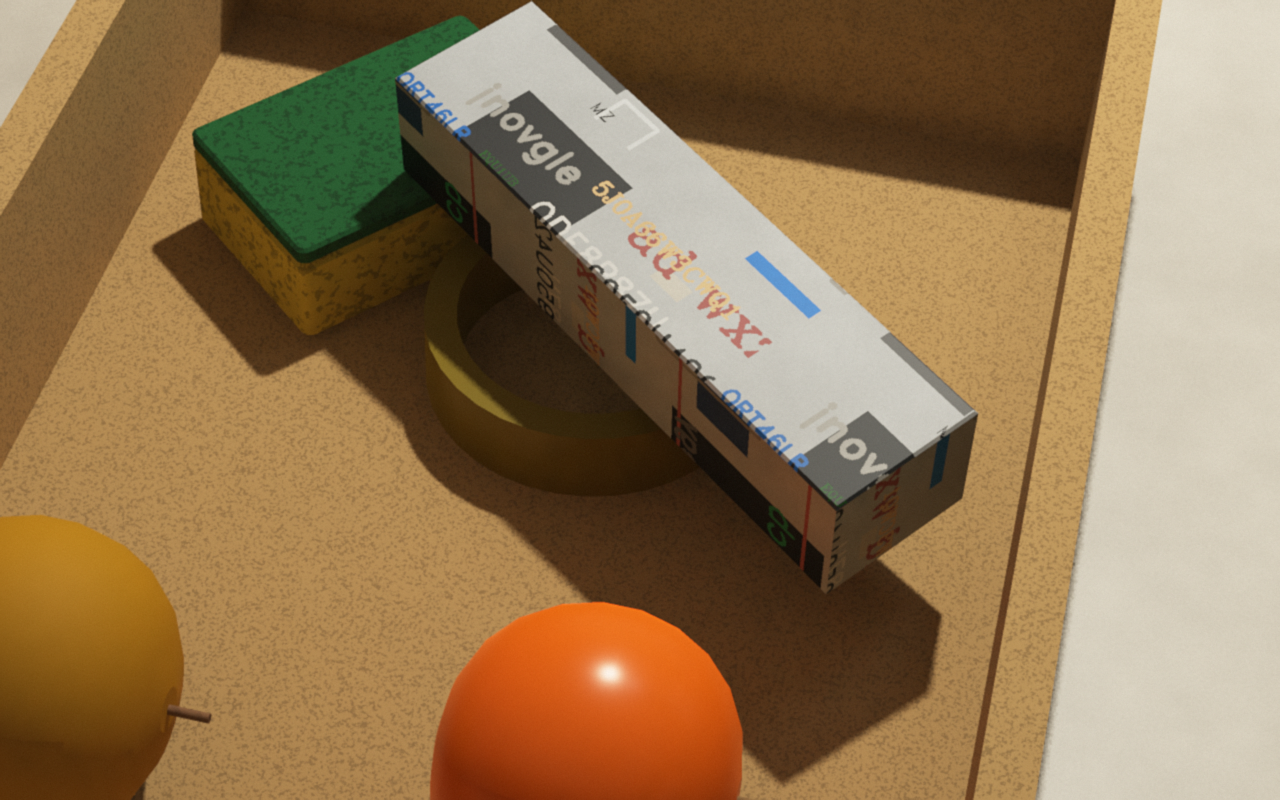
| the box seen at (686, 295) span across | 2.4 inches. |
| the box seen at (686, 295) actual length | 7.4 inches. |
